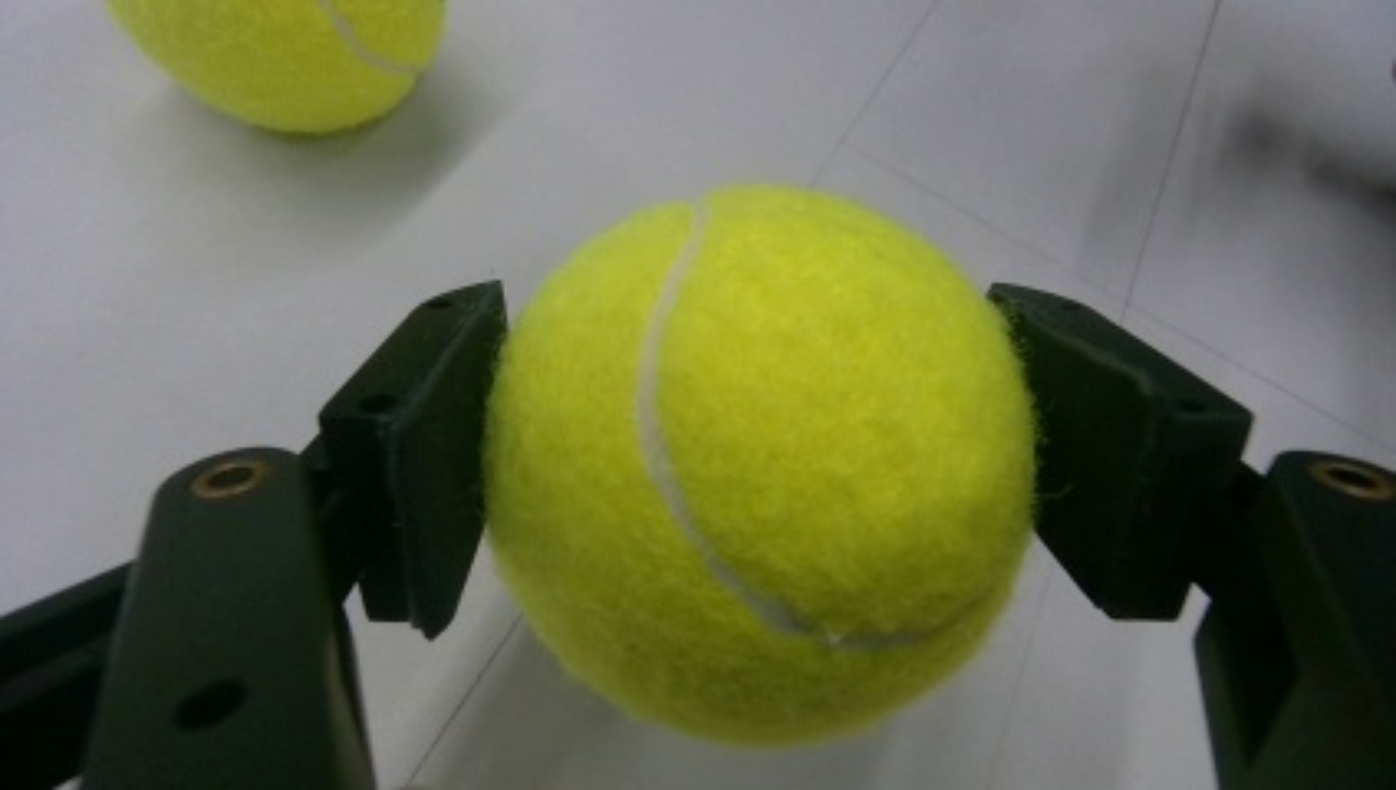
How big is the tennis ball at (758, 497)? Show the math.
Real span ≈ 6.5 cm
Endpoints: (758, 189), (758, 742)
Span in pixels = 742 − 189 = 553 px
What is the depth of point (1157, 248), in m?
0.210
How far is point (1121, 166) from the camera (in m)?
0.224
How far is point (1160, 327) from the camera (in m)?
0.195
